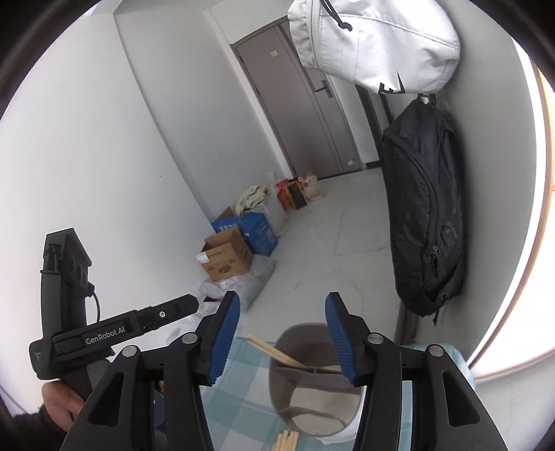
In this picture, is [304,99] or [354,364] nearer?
[354,364]

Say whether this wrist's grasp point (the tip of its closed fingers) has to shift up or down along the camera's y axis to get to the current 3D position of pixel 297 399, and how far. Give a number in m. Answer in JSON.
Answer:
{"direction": "down", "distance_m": 0.160}

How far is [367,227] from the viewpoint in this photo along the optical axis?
133.1 cm

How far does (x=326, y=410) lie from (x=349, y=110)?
2380mm

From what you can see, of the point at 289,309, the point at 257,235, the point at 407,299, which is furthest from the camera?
the point at 257,235

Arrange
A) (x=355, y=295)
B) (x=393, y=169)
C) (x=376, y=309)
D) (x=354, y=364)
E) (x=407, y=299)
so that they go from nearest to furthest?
(x=354, y=364), (x=393, y=169), (x=407, y=299), (x=376, y=309), (x=355, y=295)

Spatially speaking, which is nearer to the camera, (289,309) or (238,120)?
(289,309)

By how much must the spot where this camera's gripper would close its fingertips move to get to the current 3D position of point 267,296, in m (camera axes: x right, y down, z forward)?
(-0.094, 0.280, 1.053)

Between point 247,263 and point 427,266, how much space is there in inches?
40.47

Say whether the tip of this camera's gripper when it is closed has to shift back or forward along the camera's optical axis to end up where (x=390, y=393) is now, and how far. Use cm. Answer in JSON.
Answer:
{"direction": "back", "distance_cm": 8.1}

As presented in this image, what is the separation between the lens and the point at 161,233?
1.069m

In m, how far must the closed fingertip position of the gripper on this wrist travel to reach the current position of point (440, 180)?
0.292

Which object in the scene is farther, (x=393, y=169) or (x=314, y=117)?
(x=314, y=117)

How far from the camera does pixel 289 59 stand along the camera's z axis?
5.495 feet

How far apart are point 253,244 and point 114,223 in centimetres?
86.6

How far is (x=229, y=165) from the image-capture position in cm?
167.8

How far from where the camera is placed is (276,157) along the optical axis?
2.431 metres

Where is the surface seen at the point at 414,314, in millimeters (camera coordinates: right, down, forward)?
(510, 287, 687)

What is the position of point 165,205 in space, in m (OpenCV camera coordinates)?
(-0.692, -0.210, 1.108)

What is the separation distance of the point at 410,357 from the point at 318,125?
8.043 ft

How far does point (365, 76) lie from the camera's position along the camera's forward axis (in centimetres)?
21.3

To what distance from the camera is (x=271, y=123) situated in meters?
2.228

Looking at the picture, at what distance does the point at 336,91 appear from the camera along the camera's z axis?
5.814ft

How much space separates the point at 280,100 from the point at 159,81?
1400mm

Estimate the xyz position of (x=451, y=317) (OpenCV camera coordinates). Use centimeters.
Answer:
(46.1, 21.0, 42.5)

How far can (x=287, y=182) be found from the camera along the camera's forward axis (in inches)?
76.63

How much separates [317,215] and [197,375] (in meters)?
1.733
